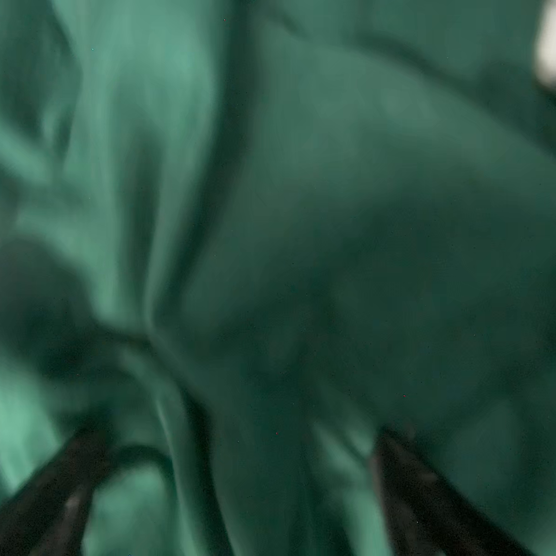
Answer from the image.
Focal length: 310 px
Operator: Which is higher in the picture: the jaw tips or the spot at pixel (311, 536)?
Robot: the jaw tips
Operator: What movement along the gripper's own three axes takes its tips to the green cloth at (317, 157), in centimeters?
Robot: right 2.2, up 7.5, forward 2.6
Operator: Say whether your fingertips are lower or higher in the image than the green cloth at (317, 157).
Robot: lower
